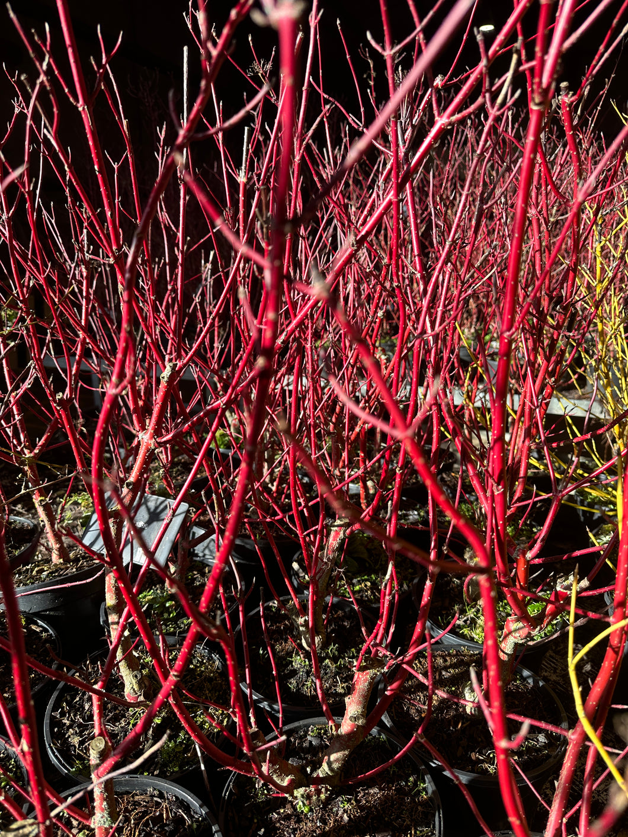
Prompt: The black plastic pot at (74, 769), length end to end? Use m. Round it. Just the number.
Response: 0.19

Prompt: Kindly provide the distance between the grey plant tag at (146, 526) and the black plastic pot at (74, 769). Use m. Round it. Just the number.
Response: 0.25

